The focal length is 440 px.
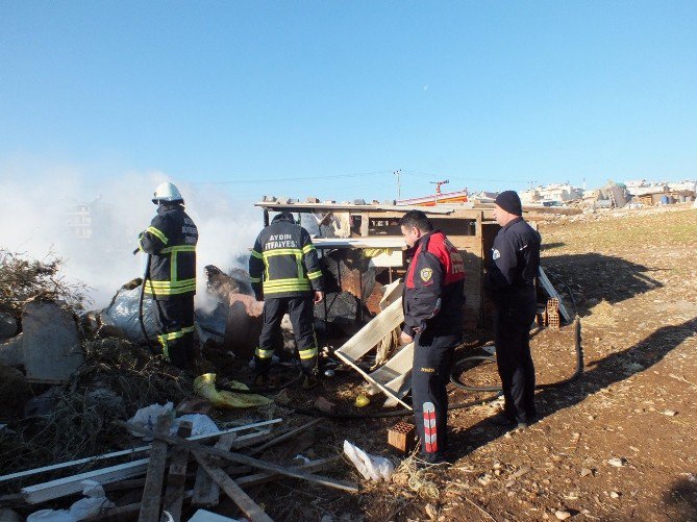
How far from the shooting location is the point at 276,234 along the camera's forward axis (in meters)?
4.91

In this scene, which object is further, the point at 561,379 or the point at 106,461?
the point at 561,379

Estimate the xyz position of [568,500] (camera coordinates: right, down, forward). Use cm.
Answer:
(143, 156, 283)

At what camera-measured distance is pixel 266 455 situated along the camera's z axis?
3.34 m

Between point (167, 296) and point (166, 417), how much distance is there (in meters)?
1.64

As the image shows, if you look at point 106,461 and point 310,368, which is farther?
point 310,368

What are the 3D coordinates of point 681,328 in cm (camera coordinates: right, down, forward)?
(457, 93, 597)

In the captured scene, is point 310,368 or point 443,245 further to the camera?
point 310,368

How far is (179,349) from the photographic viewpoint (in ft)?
15.7

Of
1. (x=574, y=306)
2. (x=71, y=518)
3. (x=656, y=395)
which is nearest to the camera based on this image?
(x=71, y=518)

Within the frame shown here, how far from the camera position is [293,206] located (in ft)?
20.3

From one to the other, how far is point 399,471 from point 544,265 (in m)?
8.87

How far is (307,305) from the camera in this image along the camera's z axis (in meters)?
4.89

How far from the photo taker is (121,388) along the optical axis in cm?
396

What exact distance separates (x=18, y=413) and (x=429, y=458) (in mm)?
3394

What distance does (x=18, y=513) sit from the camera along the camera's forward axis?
2.59 metres

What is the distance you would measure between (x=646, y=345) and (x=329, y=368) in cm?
399

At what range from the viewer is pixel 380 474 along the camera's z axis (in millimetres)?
3066

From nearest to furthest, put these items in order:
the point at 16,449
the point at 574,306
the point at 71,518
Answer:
the point at 71,518
the point at 16,449
the point at 574,306

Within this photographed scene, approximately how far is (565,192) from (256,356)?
70.4m

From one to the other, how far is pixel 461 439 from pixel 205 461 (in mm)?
2037

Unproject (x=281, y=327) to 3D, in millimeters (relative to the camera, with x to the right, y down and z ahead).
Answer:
(-863, 863, 5629)

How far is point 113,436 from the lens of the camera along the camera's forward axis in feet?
11.4
